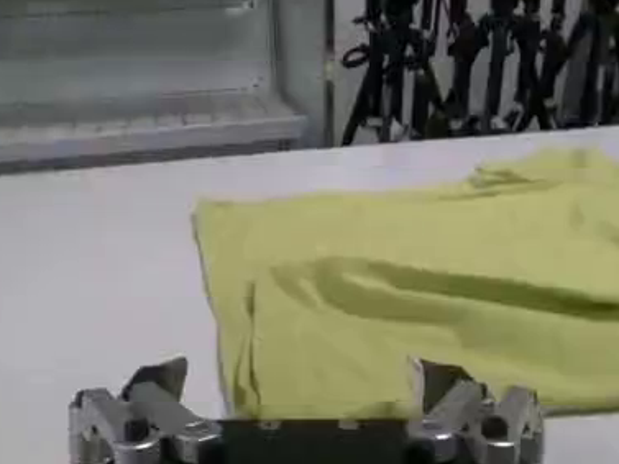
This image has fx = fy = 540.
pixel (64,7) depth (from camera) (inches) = 49
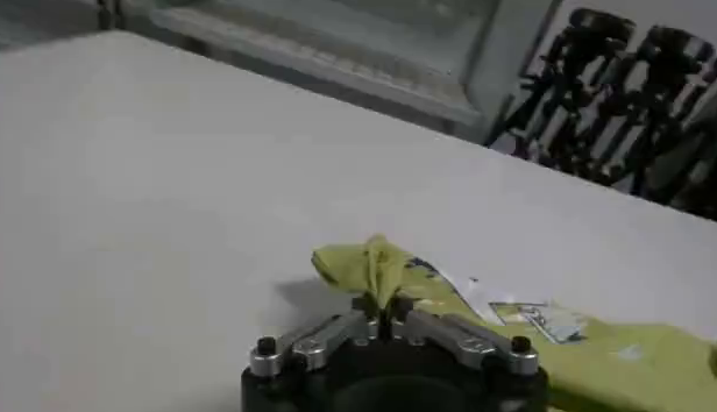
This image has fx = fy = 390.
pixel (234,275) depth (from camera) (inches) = 10
